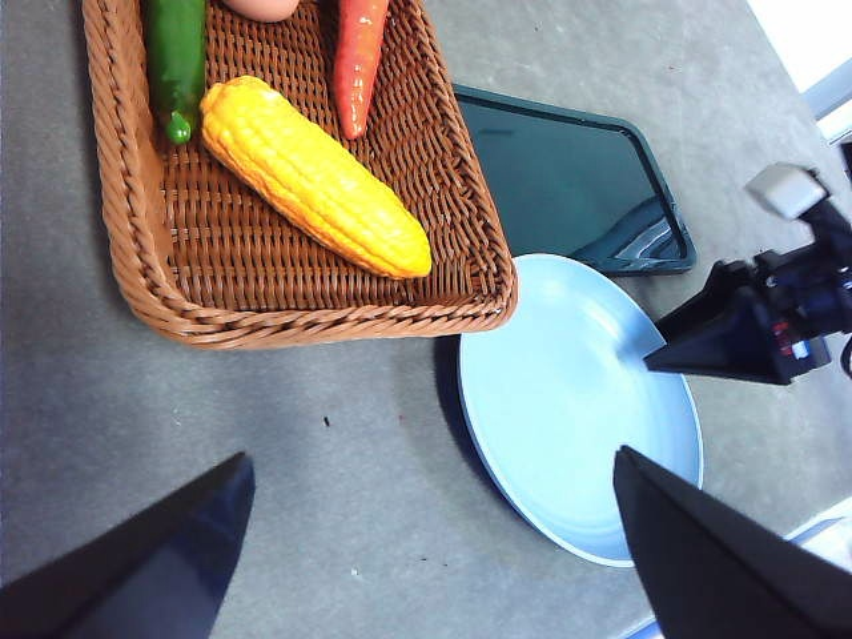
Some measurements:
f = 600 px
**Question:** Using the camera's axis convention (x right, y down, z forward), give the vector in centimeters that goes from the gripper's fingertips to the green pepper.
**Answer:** (-13.6, -18.4, 19.3)

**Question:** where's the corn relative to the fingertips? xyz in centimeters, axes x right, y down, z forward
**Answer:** (-8.7, -12.0, 16.8)

